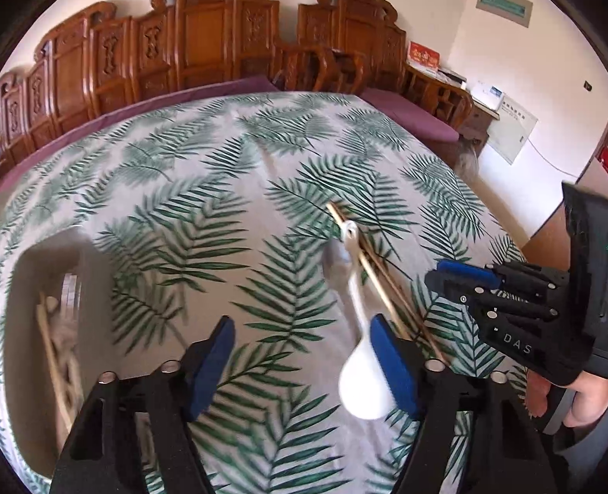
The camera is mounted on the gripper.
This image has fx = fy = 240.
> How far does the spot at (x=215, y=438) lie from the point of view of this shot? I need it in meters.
0.115 meters
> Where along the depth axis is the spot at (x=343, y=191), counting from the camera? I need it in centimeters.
28.1 centimeters
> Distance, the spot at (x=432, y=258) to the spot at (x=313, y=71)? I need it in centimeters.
73.6 centimeters
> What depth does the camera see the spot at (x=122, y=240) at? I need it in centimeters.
19.7 centimeters
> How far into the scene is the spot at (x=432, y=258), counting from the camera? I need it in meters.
0.239 meters
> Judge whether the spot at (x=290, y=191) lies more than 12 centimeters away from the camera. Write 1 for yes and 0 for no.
1
